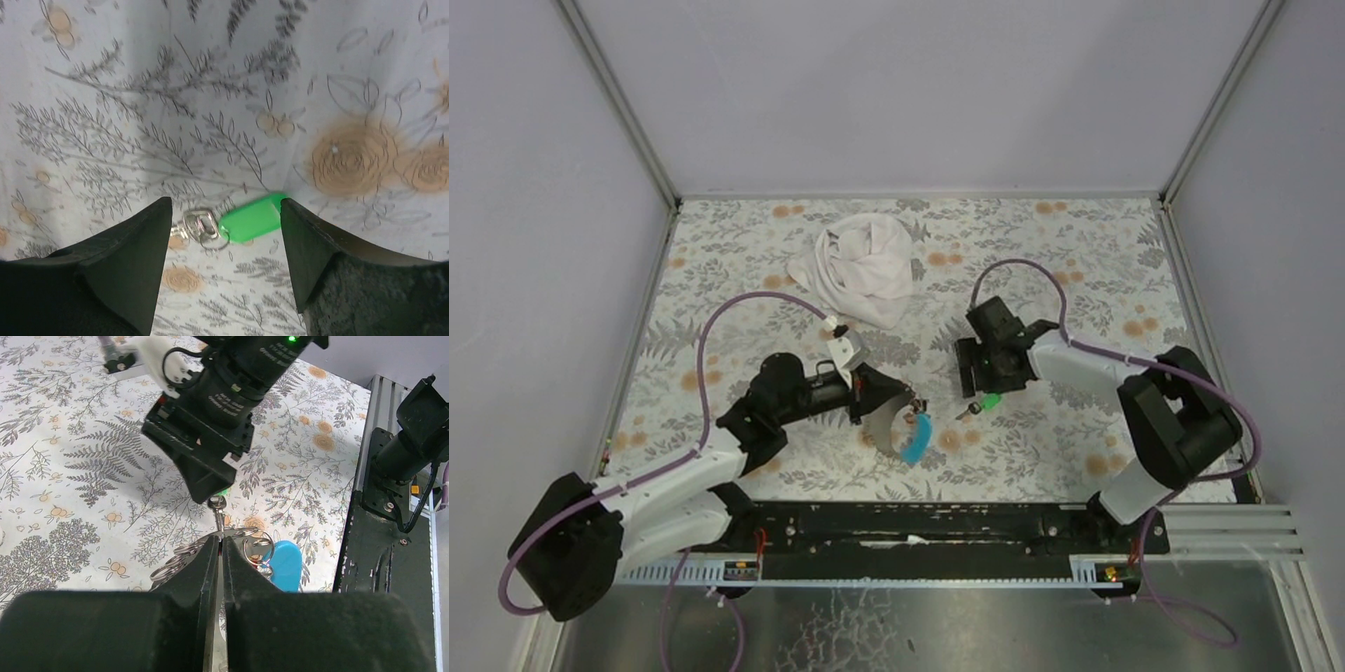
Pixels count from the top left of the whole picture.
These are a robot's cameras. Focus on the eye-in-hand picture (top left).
<question>left or right of the jaws: the green key seen at [251, 218]</question>
<answer>The answer is right.</answer>
